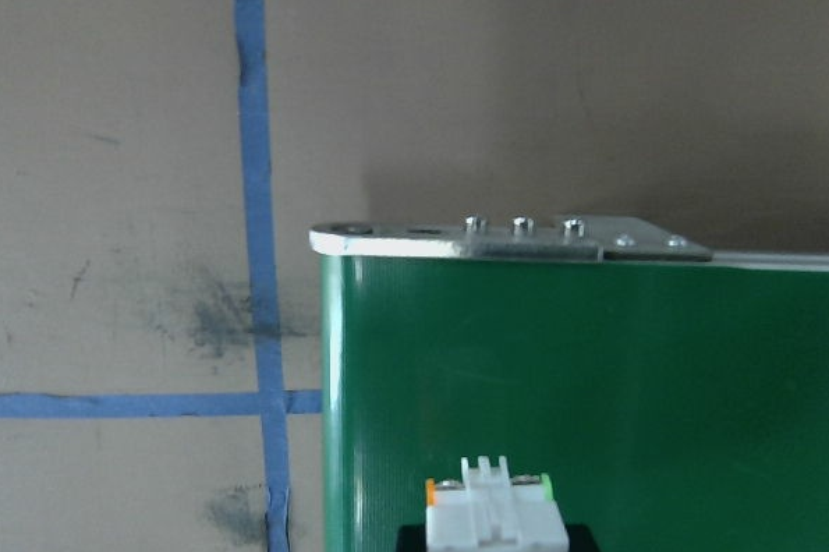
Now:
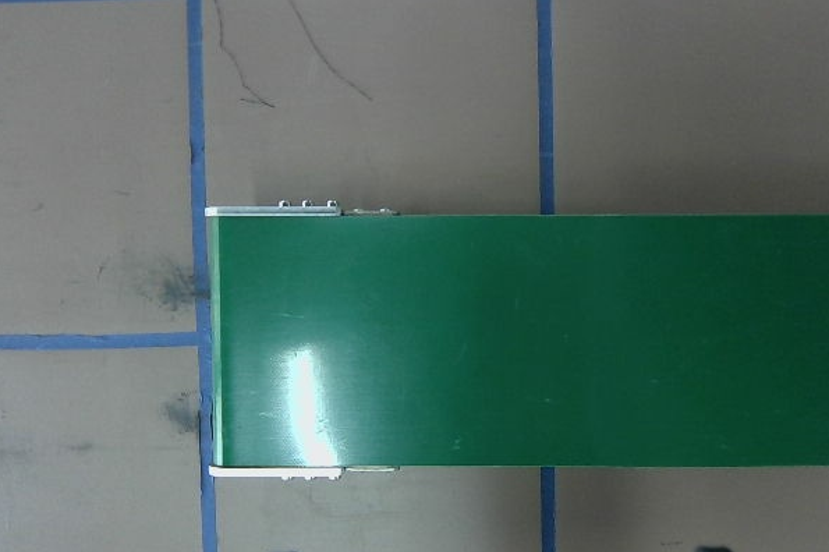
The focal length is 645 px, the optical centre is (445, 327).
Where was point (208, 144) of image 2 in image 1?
[273, 47]
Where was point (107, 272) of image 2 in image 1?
[89, 288]
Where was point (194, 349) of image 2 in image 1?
[254, 420]
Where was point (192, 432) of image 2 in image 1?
[256, 544]
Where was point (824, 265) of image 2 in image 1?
out of view
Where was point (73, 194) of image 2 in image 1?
[6, 138]
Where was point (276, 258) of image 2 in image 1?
[464, 341]
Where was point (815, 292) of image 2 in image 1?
out of view
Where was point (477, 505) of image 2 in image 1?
out of view
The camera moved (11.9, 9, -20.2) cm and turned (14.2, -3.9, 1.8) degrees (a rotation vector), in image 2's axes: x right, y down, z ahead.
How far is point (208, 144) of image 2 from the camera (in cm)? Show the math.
In image 1: (273, 47)
Lens distortion: small
Without the rotation = (273, 47) rotated by (-14.2, 3.9, -1.8) degrees = (324, 229)
Parallax in x = 324 - 208 = 116 px
Pixels from centre = 324 - 445 = -121 px
Depth = (focal length * move right - pixels from centre * move ahead) / parallax = (645 * 11.9 - (-121) * (-20.2)) / 116 = (7675.5 - 2444.2) / 116 = 5231.3 / 116 = 45.1 cm
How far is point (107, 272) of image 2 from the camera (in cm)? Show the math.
In image 1: (89, 288)
Lens distortion: small
Without the rotation = (89, 288) rotated by (-14.2, 3.9, -1.8) degrees = (140, 458)
Parallax in y = 458 - 272 = 186 px
Pixels from centre = 458 - 327 = 131 px
Depth = (focal length * move down - pixels from centre * move ahead) / parallax = (645 * 9 - 131 * (-20.2)) / 186 = (5805 - (-2646.2)) / 186 = 8451.2 / 186 = 45.4 cm
